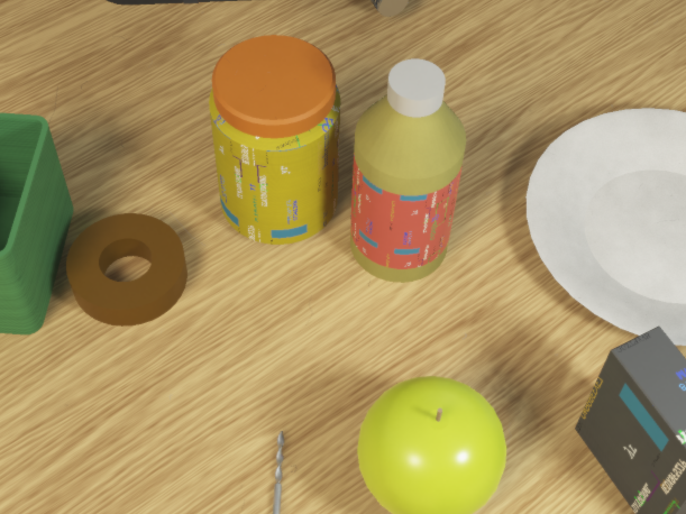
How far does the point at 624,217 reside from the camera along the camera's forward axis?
0.696 meters

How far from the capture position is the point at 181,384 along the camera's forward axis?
0.624 m

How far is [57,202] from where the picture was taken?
0.658 metres

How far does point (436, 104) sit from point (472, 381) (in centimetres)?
16.8

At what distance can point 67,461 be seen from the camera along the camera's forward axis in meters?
0.595

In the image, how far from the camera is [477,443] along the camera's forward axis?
535 millimetres

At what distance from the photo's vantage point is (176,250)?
2.149 feet

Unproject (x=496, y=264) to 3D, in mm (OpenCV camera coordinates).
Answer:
(97, 5, 678)

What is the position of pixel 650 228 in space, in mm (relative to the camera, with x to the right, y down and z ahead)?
(199, -18, 692)

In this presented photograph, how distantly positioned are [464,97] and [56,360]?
0.333m

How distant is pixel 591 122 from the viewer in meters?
0.720

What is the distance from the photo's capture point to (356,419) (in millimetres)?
614

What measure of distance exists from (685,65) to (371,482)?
1.372 ft

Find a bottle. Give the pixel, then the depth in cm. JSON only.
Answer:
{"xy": [405, 175], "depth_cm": 58.3}

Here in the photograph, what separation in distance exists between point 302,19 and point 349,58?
0.174 ft

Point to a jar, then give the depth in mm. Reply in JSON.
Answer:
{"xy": [276, 138], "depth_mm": 600}

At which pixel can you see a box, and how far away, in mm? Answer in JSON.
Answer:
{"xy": [660, 432], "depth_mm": 525}
